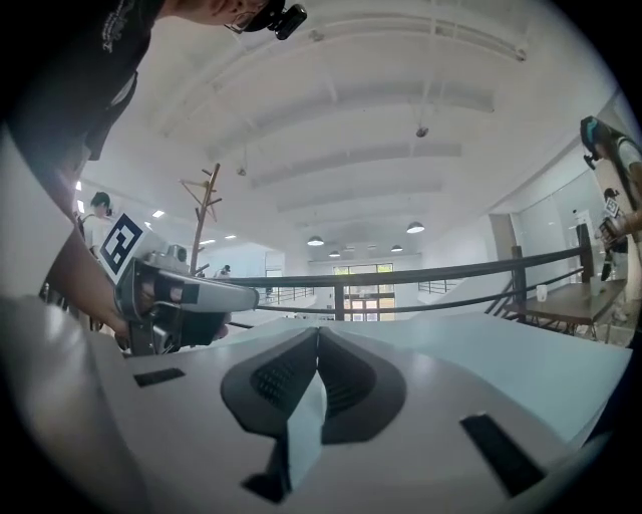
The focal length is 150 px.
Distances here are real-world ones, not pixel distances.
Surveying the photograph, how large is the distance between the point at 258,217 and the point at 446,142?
5608mm

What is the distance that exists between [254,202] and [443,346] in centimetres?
496.1

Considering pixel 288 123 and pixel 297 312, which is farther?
pixel 288 123

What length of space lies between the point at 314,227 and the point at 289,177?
2383 millimetres

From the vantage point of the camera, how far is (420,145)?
2564 millimetres

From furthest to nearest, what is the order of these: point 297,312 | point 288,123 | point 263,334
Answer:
point 288,123 > point 297,312 > point 263,334

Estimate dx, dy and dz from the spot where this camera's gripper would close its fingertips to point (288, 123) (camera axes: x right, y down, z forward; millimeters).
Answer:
(-593, -2353, 2053)

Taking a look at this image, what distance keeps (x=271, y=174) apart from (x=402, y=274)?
3786 mm

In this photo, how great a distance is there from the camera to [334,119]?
2.201 metres

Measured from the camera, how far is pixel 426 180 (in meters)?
3.569

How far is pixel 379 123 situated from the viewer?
2249 mm

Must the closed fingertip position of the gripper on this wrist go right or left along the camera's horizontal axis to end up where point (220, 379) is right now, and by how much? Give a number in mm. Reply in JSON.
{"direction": "left", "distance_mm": 29}

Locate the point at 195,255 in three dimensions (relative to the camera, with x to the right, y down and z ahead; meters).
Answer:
(-0.672, 0.007, 0.663)

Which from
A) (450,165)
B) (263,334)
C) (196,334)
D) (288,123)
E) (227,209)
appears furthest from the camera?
(227,209)

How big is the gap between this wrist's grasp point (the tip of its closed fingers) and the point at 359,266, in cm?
685.5

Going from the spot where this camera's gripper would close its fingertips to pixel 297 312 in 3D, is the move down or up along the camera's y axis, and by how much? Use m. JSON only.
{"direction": "down", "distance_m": 0.361}

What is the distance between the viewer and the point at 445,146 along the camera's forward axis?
244.1cm

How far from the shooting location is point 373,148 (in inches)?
112.33

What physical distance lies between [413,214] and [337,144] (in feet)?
12.214

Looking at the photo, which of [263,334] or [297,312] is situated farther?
[297,312]

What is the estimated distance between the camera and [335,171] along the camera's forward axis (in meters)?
3.514

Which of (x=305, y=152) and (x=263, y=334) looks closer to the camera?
(x=263, y=334)

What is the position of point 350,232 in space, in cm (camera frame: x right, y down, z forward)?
(109.5, -84.4, 578.9)

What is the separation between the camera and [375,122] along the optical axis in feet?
7.322

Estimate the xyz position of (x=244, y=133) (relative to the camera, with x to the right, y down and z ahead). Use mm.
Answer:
(-1438, -2230, 2165)

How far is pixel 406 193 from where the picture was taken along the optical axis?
4.016 metres

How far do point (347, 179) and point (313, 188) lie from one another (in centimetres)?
99.0
